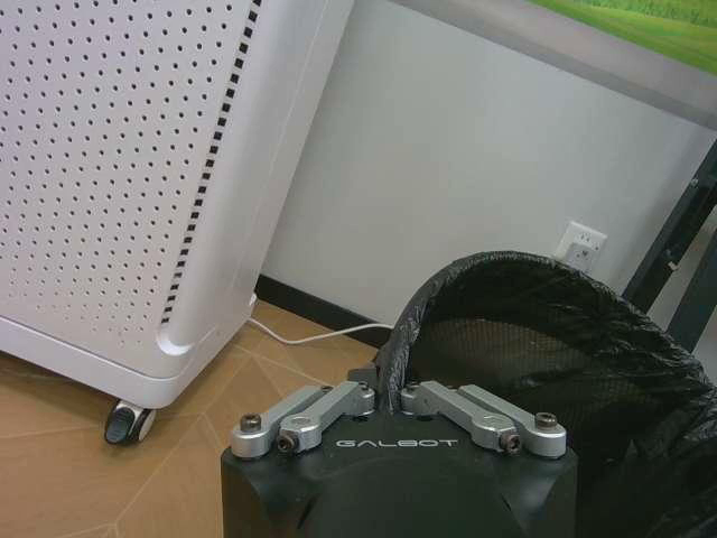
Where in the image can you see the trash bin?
(538,336)

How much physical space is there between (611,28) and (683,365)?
82.3 centimetres

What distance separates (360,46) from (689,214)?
0.69 metres

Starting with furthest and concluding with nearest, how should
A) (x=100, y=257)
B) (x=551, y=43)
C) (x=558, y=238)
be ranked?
(x=558, y=238) > (x=551, y=43) > (x=100, y=257)

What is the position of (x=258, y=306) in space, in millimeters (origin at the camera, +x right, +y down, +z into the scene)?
(-231, 69, 1000)

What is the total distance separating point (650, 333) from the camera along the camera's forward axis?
10.17 inches

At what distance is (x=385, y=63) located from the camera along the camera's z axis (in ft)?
2.89

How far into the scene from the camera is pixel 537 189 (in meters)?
0.91

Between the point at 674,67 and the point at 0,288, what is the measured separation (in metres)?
1.13

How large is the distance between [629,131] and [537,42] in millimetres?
252

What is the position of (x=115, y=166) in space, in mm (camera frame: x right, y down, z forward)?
(-246, -111, 442)

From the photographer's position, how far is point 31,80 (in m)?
0.42

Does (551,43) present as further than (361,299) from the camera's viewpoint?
No

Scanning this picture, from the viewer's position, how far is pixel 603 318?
269mm

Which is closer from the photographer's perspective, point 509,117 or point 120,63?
point 120,63

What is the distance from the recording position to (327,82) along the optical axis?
90.3cm

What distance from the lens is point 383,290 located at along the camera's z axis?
1.00 m

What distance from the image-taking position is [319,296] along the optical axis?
102.6 cm
